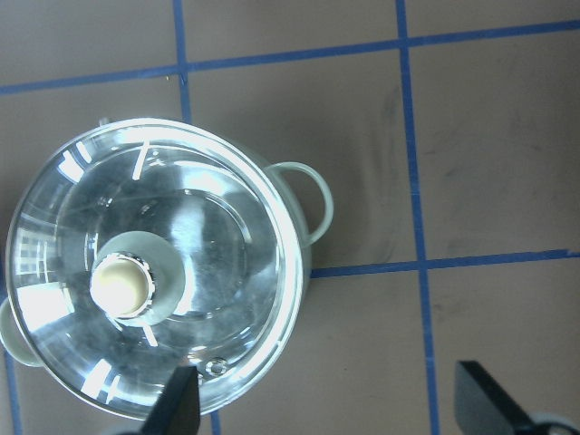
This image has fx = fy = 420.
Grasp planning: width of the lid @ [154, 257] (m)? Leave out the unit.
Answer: 0.241
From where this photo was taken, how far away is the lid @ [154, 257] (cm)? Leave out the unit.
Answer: 29.2
